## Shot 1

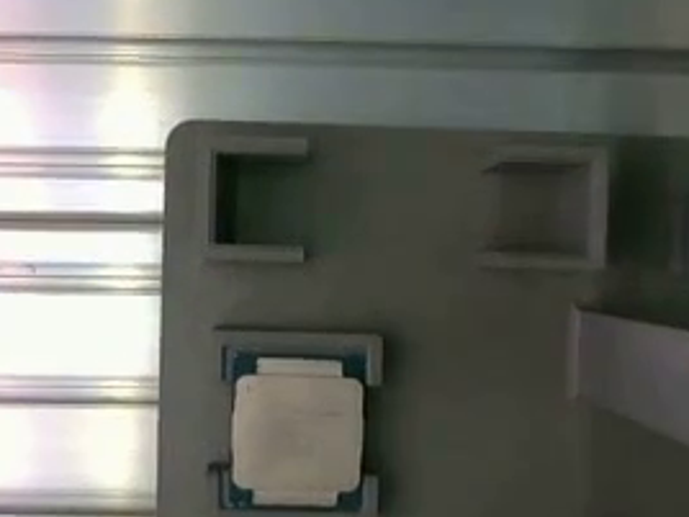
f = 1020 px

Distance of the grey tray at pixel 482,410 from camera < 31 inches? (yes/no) Yes
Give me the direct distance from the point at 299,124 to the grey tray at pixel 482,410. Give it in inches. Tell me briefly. Roughly 4.6 inches in a straight line.
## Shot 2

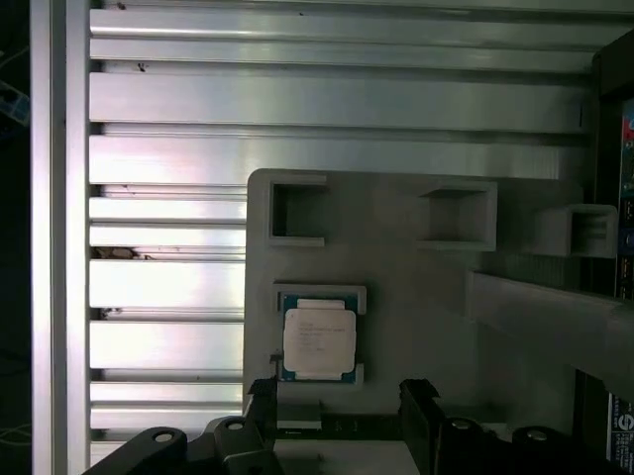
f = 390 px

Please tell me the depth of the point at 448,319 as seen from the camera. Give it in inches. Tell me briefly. Close to 9.9 inches.
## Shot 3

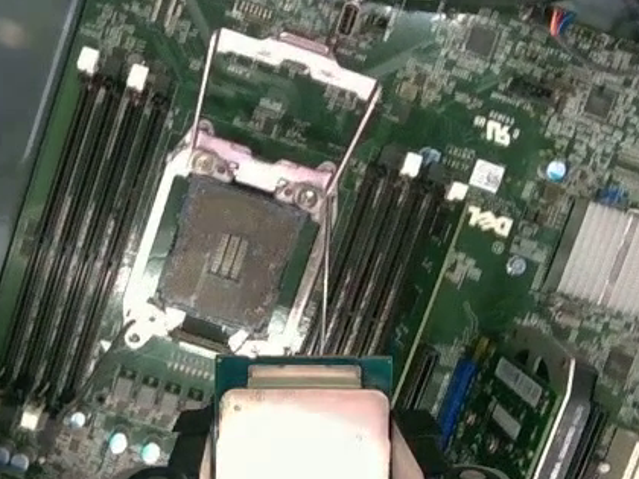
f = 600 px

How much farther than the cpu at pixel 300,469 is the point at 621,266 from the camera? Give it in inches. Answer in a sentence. The point at 621,266 is farther by 4.8 inches.
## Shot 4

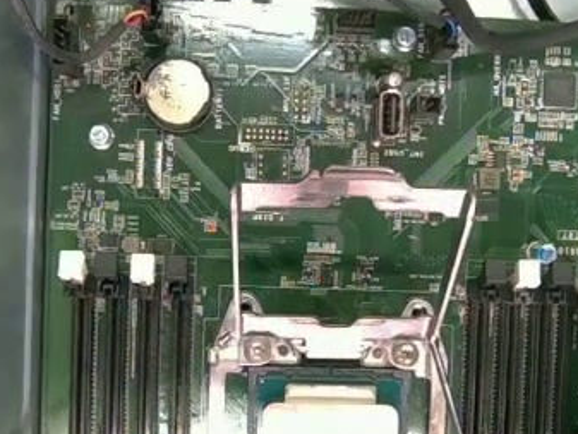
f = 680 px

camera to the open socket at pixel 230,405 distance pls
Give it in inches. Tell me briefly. Somewhere near 8.4 inches.
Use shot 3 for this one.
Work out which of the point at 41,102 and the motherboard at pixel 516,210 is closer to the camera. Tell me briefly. Closer: the point at 41,102
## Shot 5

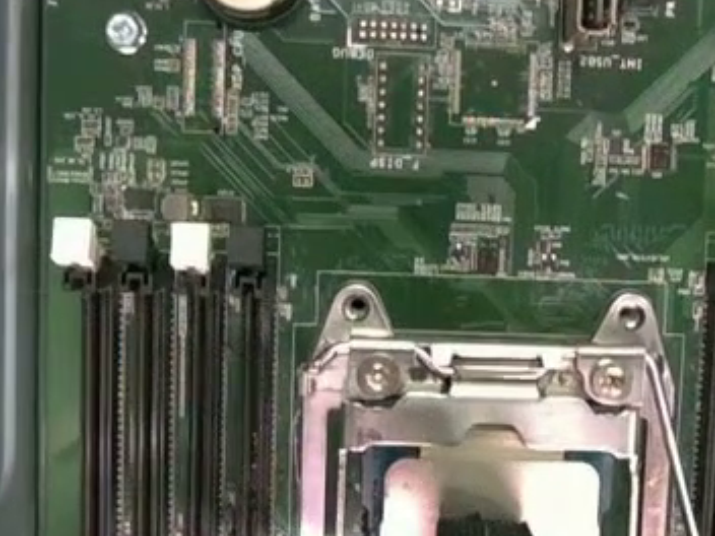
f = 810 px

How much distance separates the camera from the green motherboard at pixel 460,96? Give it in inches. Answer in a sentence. That's 6.3 inches.
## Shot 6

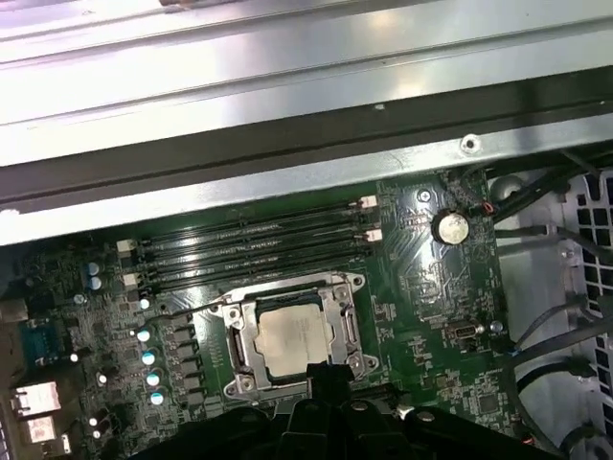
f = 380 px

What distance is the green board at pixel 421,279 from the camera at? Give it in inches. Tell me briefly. Close to 10.0 inches.
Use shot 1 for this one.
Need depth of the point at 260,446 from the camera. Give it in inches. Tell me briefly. 13.2 inches, roughly.
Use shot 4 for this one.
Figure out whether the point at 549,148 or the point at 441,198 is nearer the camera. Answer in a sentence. The point at 441,198 sits closer.
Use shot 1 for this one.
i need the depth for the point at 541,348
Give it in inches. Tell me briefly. Close to 14.0 inches.
